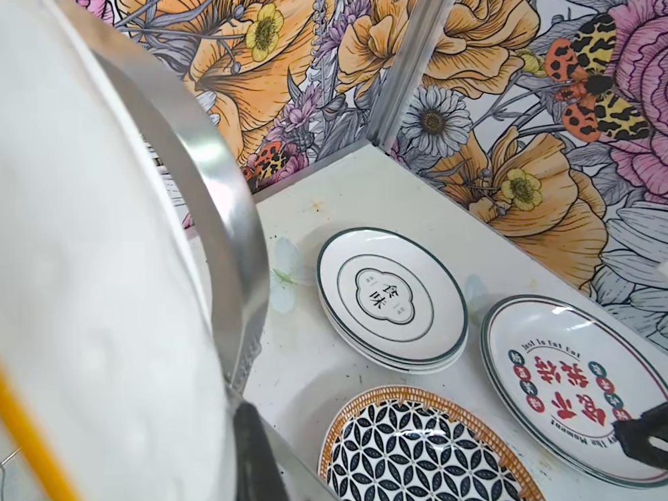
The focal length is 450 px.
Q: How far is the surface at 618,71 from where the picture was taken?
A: The distance from the camera to the surface at 618,71 is 66.0 centimetres.
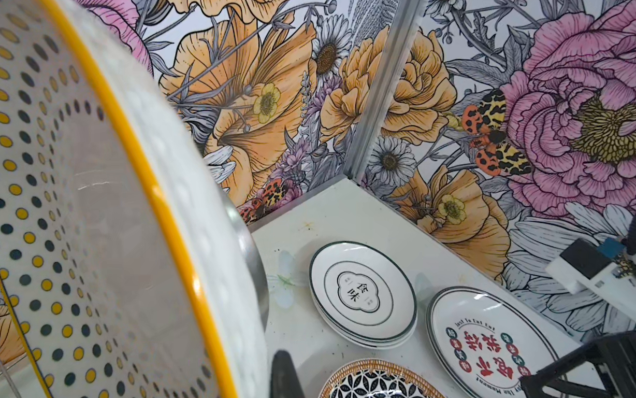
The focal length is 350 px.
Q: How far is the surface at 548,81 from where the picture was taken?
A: The distance from the camera to the surface at 548,81 is 64.6 centimetres.
